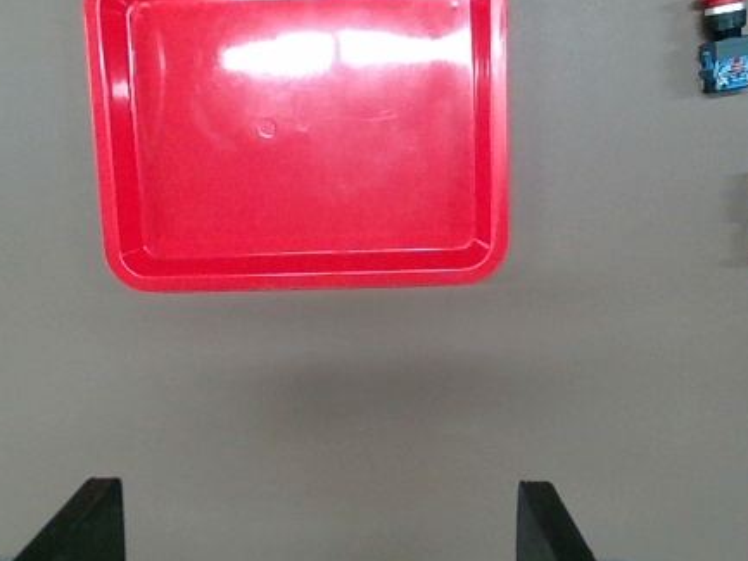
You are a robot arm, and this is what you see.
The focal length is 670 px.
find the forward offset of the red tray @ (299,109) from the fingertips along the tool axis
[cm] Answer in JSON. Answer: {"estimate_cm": 40.8}
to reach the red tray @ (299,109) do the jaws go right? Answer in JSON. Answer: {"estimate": false}
